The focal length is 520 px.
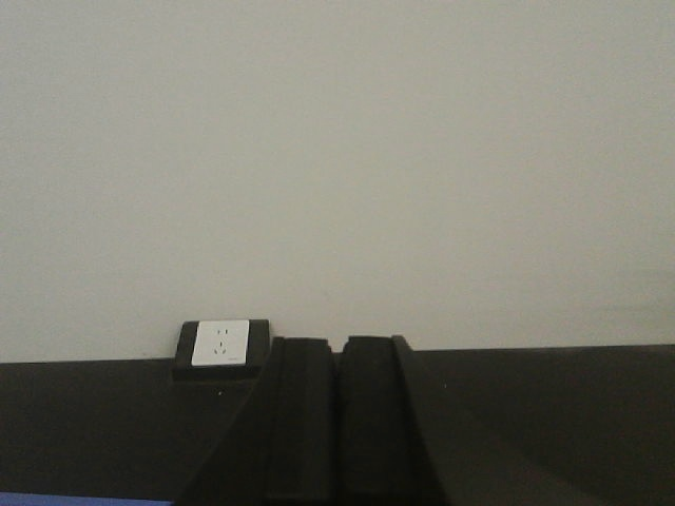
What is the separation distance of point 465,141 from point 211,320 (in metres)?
0.525

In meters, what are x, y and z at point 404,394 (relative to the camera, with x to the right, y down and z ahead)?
(0.012, 0.029, 0.094)

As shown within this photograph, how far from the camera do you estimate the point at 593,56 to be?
0.820 meters

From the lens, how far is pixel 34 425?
0.694m

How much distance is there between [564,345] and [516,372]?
18.6 cm

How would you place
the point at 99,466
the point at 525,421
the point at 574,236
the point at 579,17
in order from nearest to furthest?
the point at 99,466 → the point at 525,421 → the point at 579,17 → the point at 574,236

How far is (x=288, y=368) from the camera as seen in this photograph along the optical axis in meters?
0.103

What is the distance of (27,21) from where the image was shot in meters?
0.780

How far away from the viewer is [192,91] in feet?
2.677

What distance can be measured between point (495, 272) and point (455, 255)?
78 millimetres

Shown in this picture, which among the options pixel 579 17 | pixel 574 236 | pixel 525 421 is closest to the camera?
pixel 525 421

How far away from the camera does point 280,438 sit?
0.083 metres

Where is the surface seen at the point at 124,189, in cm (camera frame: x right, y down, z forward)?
(-34.3, -7.8, 84.6)

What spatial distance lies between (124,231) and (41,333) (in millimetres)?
239

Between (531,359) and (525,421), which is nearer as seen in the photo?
(525,421)

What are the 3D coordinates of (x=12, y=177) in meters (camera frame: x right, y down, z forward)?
(-0.516, -0.095, 0.834)

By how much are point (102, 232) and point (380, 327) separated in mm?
496

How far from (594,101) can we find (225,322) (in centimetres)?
69.9

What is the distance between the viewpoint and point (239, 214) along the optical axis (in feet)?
2.835

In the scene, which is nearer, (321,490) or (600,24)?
(321,490)

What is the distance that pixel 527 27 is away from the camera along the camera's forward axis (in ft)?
2.651

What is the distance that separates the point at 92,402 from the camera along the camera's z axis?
2.442 ft

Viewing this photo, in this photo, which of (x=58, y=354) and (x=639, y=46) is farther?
(x=58, y=354)
